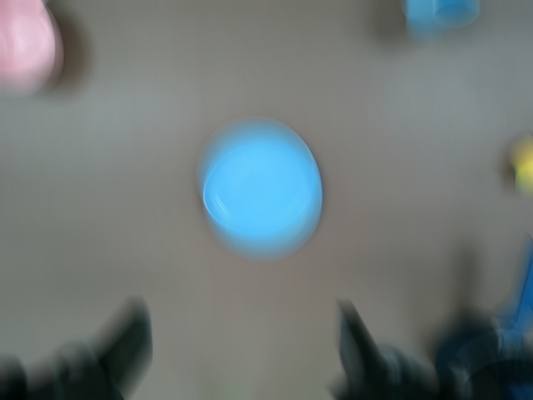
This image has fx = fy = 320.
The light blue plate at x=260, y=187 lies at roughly 55.6 cm from the camera.
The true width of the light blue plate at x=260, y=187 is 20.2 cm.
